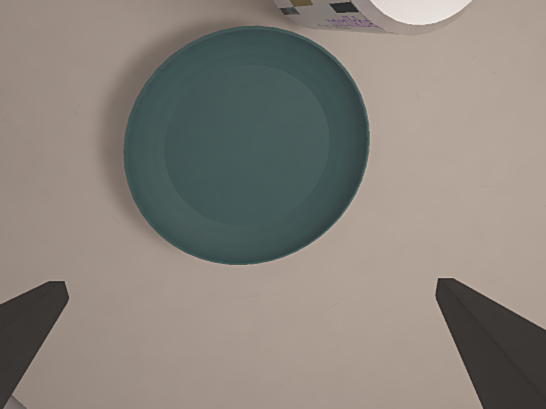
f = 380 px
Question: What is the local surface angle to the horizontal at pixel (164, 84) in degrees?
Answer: 36

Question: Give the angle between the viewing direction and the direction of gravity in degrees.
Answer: 30

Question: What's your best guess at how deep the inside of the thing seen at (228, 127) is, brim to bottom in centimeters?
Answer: 1.7

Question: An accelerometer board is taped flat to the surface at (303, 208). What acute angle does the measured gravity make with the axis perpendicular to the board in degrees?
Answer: 24

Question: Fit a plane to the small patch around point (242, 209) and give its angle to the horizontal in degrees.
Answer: 0

